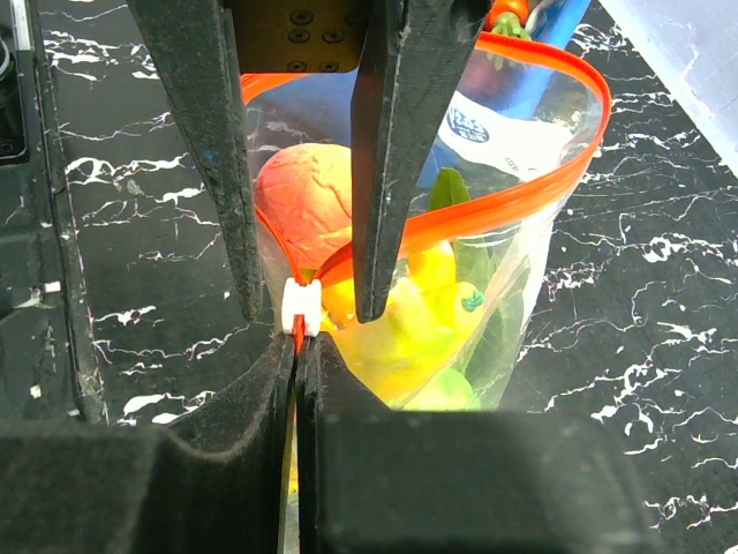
> Out of pixel column 190, row 109 and pixel column 356, row 195, which is closer in?
pixel column 190, row 109
> Which one is less deep in the scene, pixel column 630, row 262 or pixel column 697, row 515?
pixel column 697, row 515
> Please report the distance between the lens and pixel column 625, row 226.
around 52.2 cm
> Which of pixel column 661, row 342 and pixel column 127, row 278 is the camera farther from?
pixel column 661, row 342
